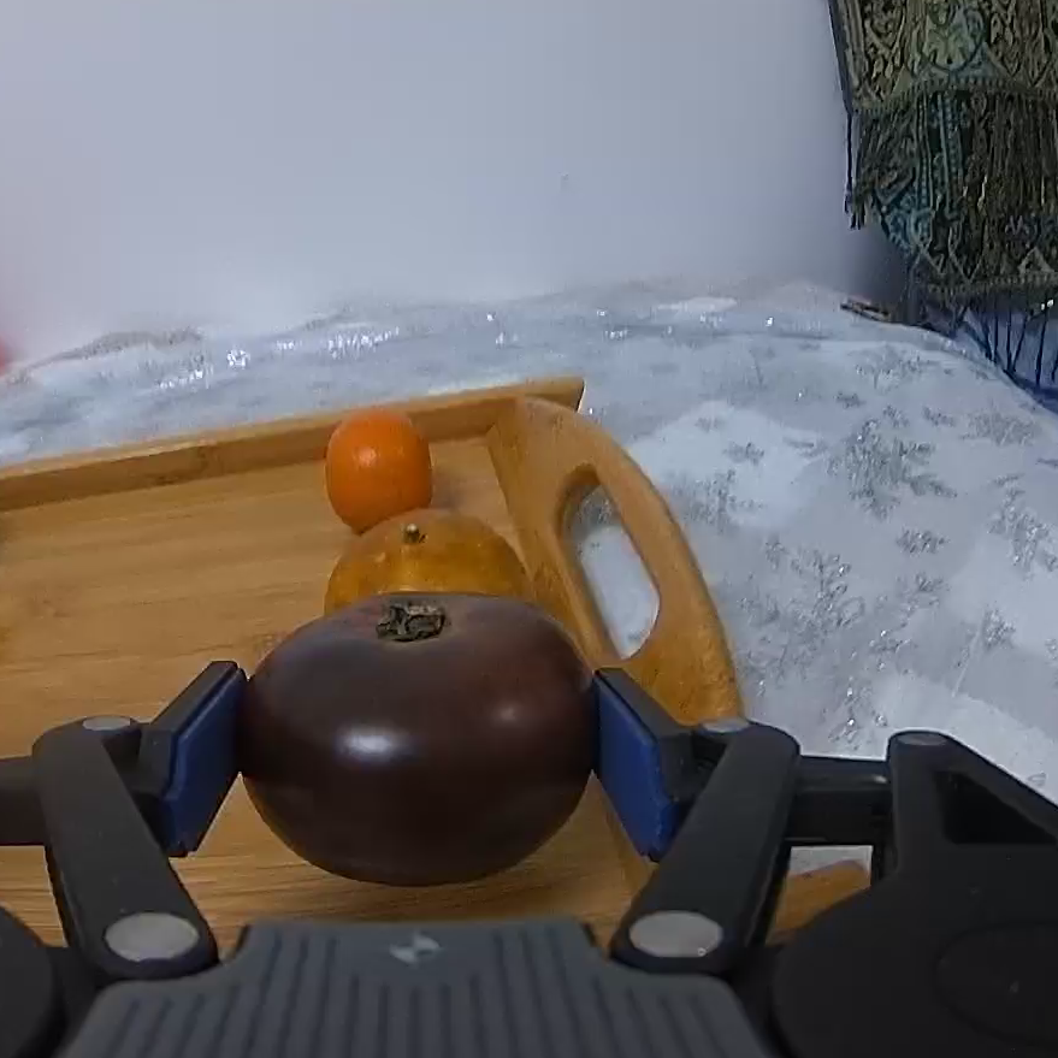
The dark purple tomato-like fruit measures 5.2 cm across.
The distance of the dark purple tomato-like fruit at pixel [418, 756] from the snowflake tablecloth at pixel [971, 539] is about 25.5 cm.
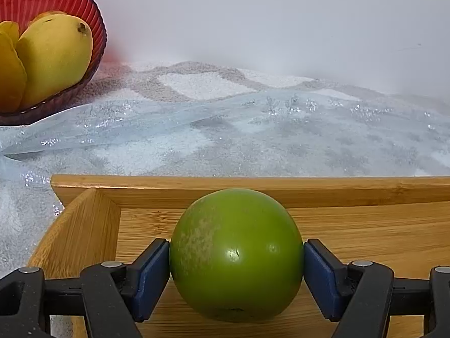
The green apple measures 4.9 cm across.
The distance of the green apple at pixel [235, 261] from the wooden tray at pixel [393, 231] is about 14.9 cm.
